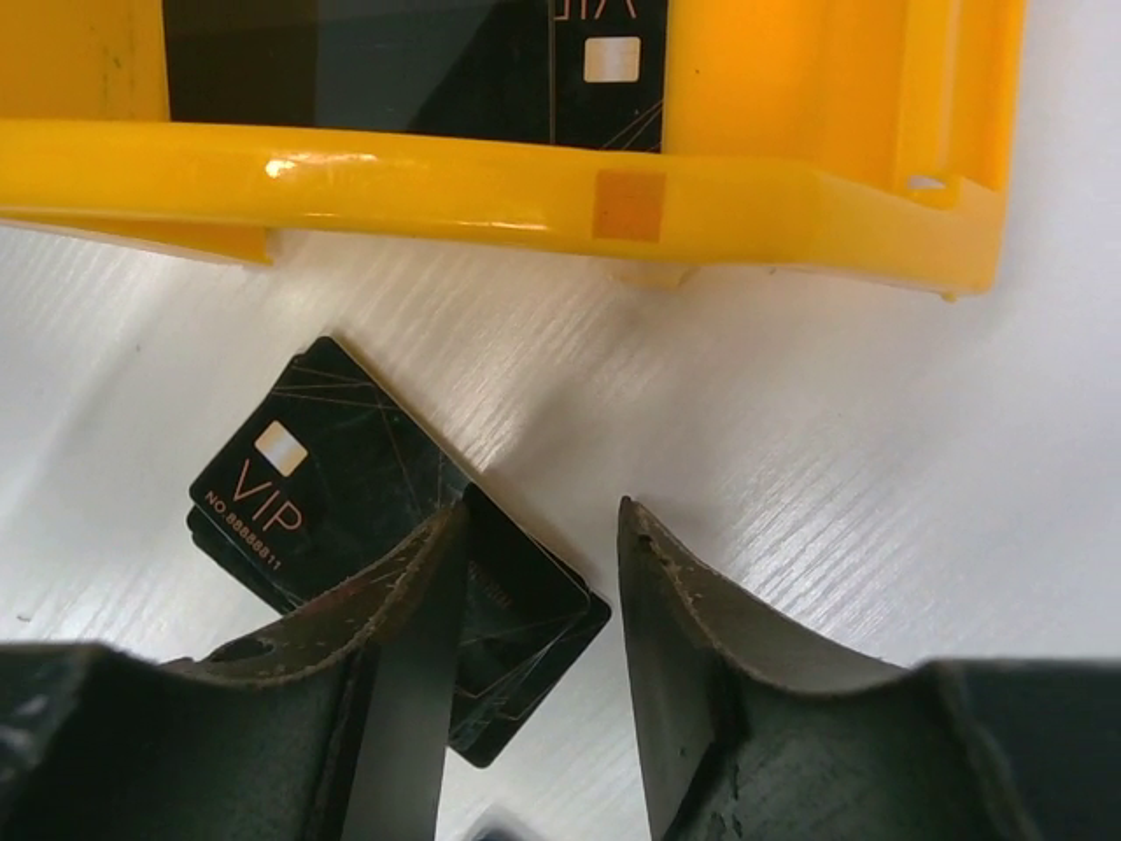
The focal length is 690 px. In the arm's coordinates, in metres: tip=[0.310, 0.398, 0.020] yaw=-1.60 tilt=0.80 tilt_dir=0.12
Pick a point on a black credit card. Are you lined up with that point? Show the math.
Black credit card: pixel (519, 70)
Going straight down, the gripper lands at: (546, 514)
Offset right in the image ≈ -0.005 m
Offset up in the image ≈ 0.092 m
Image right, in the arm's axes = (cos(yaw), sin(yaw)) = (cos(-1.60), sin(-1.60)) = (-0.029, -1.000)
Image up, in the arm's axes = (-sin(yaw), cos(yaw)) = (1.000, -0.029)
Move = offset right × image right + offset up × image up = -0.005 × (-0.029, -1.000) + 0.092 × (1.000, -0.029) = (0.092, 0.002) m
New position = tip + move = (0.310, 0.398) + (0.092, 0.002) = (0.402, 0.400) m
Distance to move = √(0.092² + 0.002²) = 0.092 m
Lined up (within 0.02 m)? 0.092 ≥ 0.02, so no
